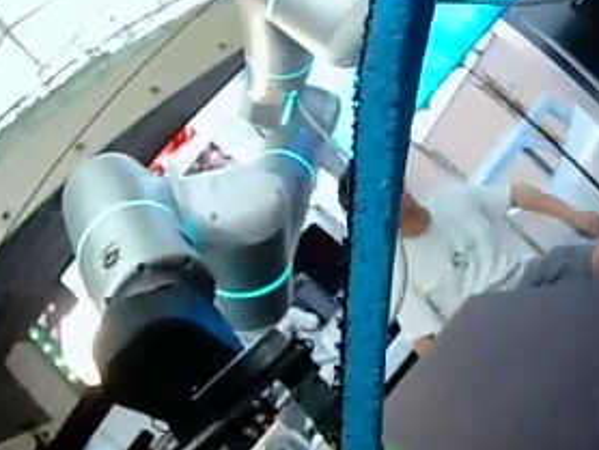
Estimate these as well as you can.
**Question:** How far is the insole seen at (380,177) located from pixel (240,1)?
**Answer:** 0.411 m

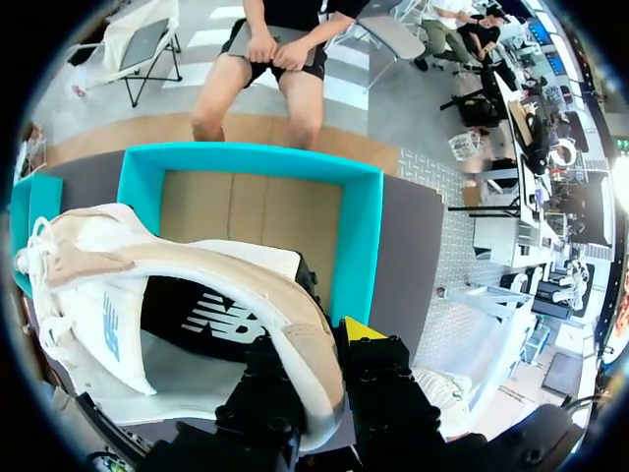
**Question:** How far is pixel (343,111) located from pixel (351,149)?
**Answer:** 0.292 m

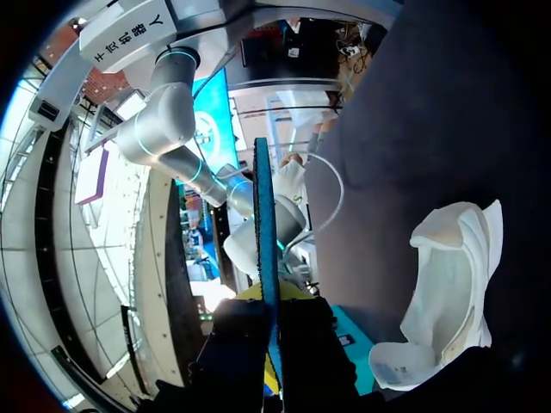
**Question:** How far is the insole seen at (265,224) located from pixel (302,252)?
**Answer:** 2.972 m

